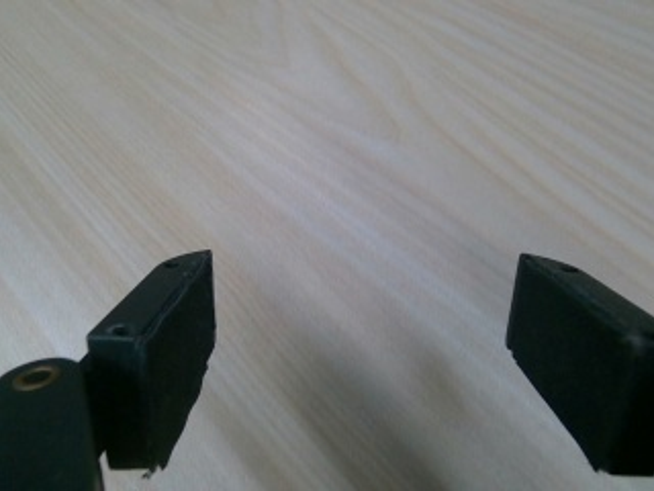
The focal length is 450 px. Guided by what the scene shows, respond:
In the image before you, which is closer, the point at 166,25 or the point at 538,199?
the point at 538,199

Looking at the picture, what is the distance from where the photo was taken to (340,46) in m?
0.181

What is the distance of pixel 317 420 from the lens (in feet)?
0.412

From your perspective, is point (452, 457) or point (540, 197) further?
point (540, 197)

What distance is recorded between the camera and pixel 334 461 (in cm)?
12.1

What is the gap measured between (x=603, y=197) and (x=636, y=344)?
0.337ft

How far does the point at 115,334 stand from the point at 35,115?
14.7 cm

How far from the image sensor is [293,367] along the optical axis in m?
0.131

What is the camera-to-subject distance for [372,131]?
0.536ft

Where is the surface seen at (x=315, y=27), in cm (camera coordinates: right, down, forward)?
(-0.5, -9.1, 18.5)

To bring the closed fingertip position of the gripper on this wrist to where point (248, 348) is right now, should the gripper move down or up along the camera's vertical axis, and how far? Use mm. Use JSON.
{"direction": "down", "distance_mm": 25}

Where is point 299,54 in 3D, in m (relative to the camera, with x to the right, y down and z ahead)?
(-0.011, -0.077, 0.179)

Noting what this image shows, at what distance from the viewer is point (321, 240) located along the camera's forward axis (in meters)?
0.147

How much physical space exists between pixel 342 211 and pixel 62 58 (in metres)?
0.137

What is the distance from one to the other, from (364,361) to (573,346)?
64 millimetres

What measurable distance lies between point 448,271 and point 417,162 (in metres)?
0.041

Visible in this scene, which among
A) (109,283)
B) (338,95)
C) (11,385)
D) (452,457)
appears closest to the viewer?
(11,385)

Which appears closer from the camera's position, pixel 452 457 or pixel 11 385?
pixel 11 385

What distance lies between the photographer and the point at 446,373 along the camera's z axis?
0.129m

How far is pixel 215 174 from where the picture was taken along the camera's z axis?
158mm

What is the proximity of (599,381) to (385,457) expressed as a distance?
68 millimetres

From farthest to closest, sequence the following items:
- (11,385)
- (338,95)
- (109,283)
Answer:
(338,95), (109,283), (11,385)

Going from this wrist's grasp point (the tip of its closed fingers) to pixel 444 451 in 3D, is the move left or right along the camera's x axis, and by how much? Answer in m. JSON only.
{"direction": "right", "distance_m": 0.026}

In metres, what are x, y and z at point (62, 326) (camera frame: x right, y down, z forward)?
(-0.083, 0.025, 0.137)

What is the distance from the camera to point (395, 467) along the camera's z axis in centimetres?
12.1

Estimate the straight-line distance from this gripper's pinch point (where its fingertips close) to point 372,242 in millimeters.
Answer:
36

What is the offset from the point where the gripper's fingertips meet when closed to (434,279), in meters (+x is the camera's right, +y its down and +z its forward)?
(0.027, 0.004, 0.028)
